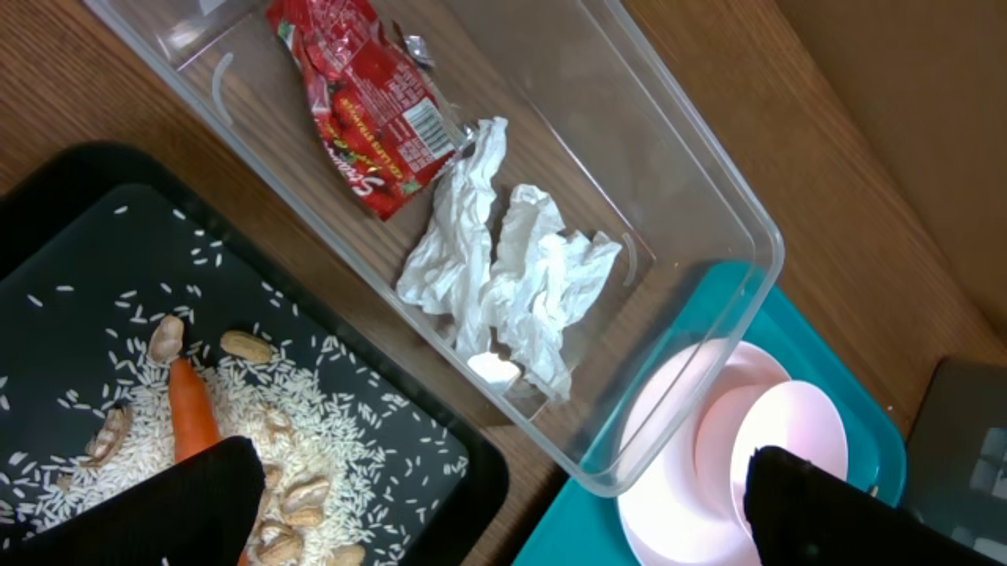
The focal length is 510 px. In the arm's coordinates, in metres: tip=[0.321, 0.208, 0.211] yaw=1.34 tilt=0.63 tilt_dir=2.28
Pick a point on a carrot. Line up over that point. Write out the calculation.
Carrot: at (192, 409)
Going straight down, the gripper lands at: (354, 357)
Offset right in the image ≈ -0.078 m
Offset up in the image ≈ -0.021 m
Image right, in the arm's axes = (cos(yaw), sin(yaw)) = (cos(1.34), sin(1.34)) = (0.229, 0.973)
Image up, in the arm's axes = (-sin(yaw), cos(yaw)) = (-0.973, 0.229)
Move = offset right * image right + offset up * image up = -0.078 * (0.229, 0.973) + (-0.021) * (-0.973, 0.229) = (0.003, -0.081) m
Goal = tip + move = (0.321, 0.208) + (0.003, -0.081) = (0.324, 0.127) m
Distance to move = sqrt(0.003^2 + (-0.081)^2) = 0.081 m
Lined up before the move (within 0.02 m)? 0.081 >= 0.02, so no
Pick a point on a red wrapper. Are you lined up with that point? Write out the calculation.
Red wrapper: at (370, 110)
Going straight down, the gripper lands at: (354, 357)
Offset right in the image ≈ 0.003 m
Offset up in the image ≈ 0.137 m
Image right, in the arm's axes = (cos(yaw), sin(yaw)) = (cos(1.34), sin(1.34)) = (0.229, 0.973)
Image up, in the arm's axes = (-sin(yaw), cos(yaw)) = (-0.973, 0.229)
Move = offset right * image right + offset up * image up = 0.003 * (0.229, 0.973) + 0.137 * (-0.973, 0.229) = (-0.133, 0.034) m
Goal = tip + move = (0.321, 0.208) + (-0.133, 0.034) = (0.188, 0.242) m
Distance to move = sqrt((-0.133)^2 + 0.034^2) = 0.137 m
Lined up (within 0.02 m)? 0.137 >= 0.02, so no
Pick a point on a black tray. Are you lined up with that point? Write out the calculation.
Black tray: at (63, 315)
Going straight down, the gripper lands at: (354, 357)
Offset right in the image ≈ -0.136 m
Offset up in the image ≈ 0.024 m
Image right, in the arm's axes = (cos(yaw), sin(yaw)) = (cos(1.34), sin(1.34)) = (0.229, 0.973)
Image up, in the arm's axes = (-sin(yaw), cos(yaw)) = (-0.973, 0.229)
Move = offset right * image right + offset up * image up = -0.136 * (0.229, 0.973) + 0.024 * (-0.973, 0.229) = (-0.054, -0.127) m
Goal = tip + move = (0.321, 0.208) + (-0.054, -0.127) = (0.267, 0.081) m
Distance to move = sqrt((-0.054)^2 + (-0.127)^2) = 0.138 m
Lined up (within 0.02 m)? 0.138 >= 0.02, so no
